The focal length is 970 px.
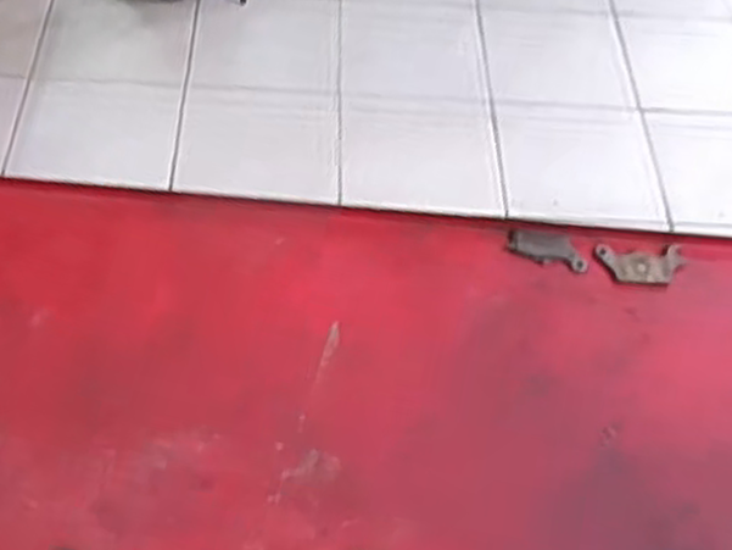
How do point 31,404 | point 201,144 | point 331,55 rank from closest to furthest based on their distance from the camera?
point 31,404 < point 201,144 < point 331,55

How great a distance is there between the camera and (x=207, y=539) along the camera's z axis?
700 mm

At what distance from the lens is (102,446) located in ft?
2.40

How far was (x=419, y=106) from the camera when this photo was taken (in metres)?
1.25

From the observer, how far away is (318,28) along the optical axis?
131.1cm

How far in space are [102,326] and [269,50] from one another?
0.60 metres

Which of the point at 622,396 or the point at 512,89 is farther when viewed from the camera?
the point at 512,89

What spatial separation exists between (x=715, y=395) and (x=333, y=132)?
1.904ft

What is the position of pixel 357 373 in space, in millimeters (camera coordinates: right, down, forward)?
(-7, 81, 800)

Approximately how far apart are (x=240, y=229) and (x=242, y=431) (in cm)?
20.9

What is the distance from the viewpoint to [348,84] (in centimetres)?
125.6

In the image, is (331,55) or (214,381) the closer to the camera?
(214,381)

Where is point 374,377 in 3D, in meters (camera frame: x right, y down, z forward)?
(0.007, 0.084, 0.800)

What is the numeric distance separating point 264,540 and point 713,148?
0.81 metres

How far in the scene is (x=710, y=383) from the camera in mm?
822

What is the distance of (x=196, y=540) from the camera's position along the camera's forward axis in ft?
2.29

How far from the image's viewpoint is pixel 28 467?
71.8 cm

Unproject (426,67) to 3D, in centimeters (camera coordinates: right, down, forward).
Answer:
(8.1, -27.5, 129.1)

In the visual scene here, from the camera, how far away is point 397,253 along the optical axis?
0.88 m

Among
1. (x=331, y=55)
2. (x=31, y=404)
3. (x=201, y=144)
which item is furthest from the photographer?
(x=331, y=55)

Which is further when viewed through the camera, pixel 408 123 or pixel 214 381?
pixel 408 123

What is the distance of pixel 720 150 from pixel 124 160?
734mm

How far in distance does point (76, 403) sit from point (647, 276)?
507mm
